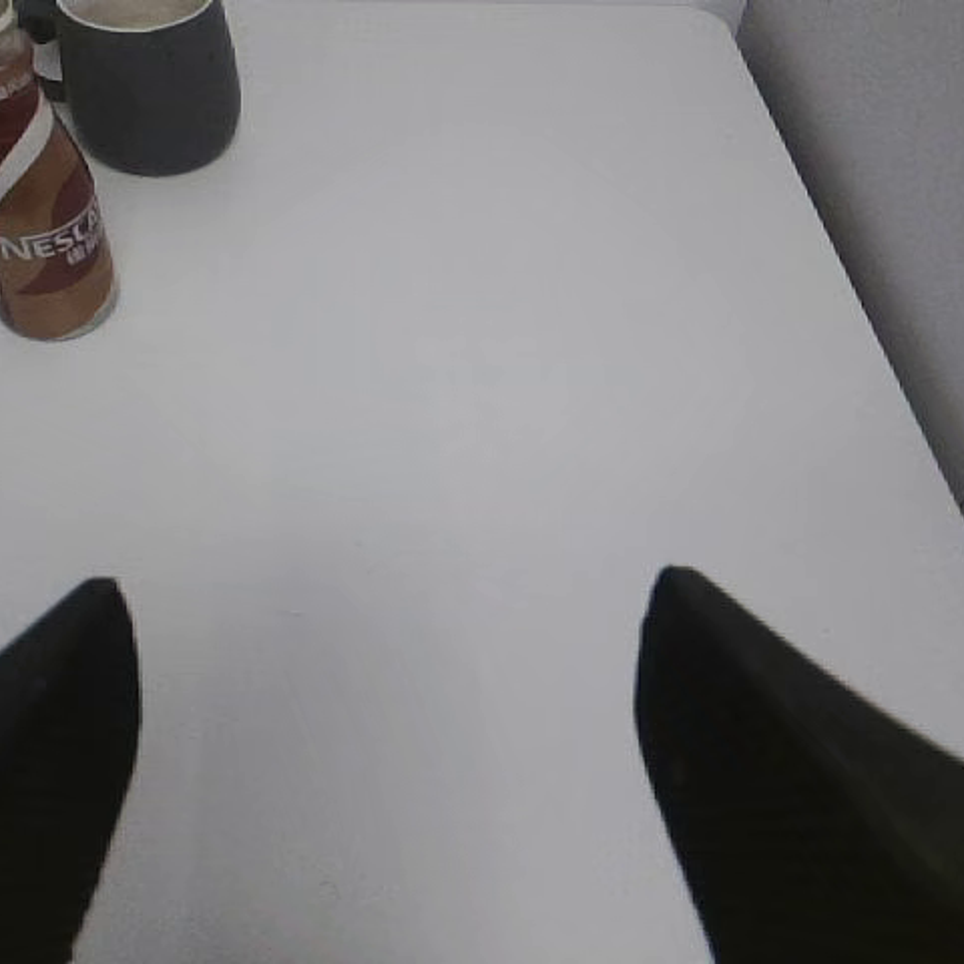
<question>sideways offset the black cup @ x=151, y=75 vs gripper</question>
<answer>11cm left.</answer>
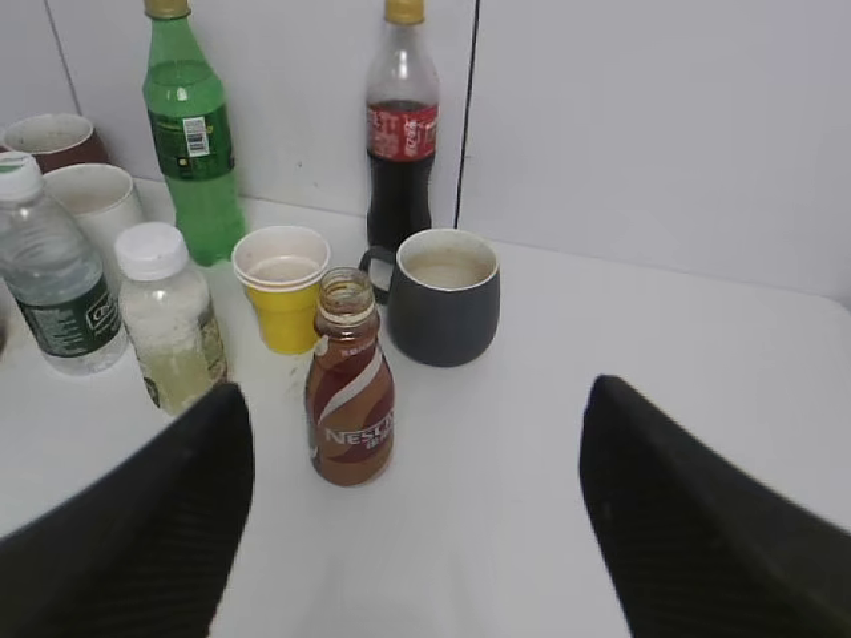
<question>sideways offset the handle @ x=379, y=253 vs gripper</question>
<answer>3cm left.</answer>
